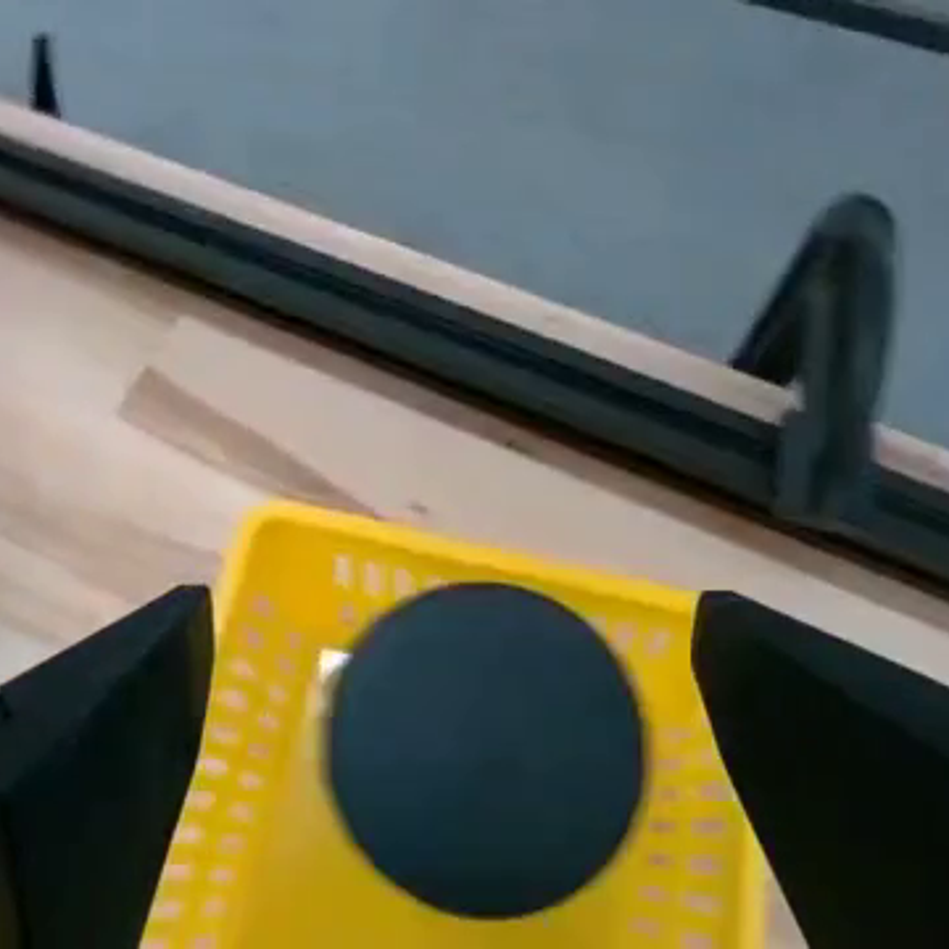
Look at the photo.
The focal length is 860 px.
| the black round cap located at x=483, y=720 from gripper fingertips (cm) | 2.0 |
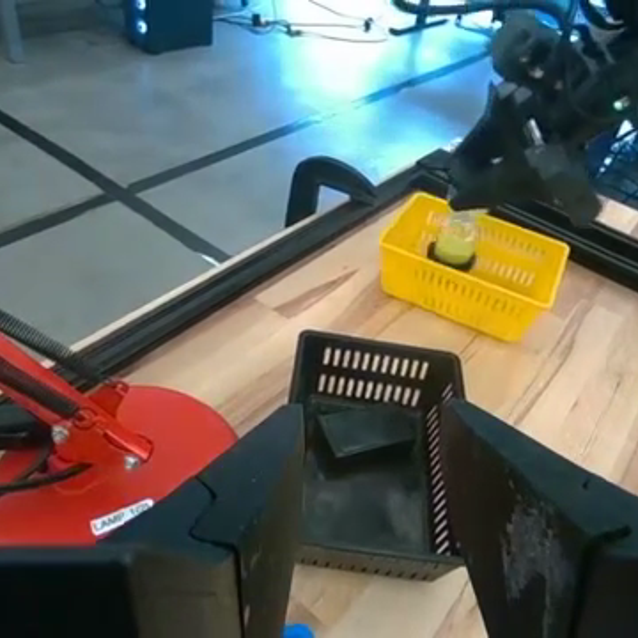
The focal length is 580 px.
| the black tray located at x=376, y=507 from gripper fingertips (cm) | 27.0 |
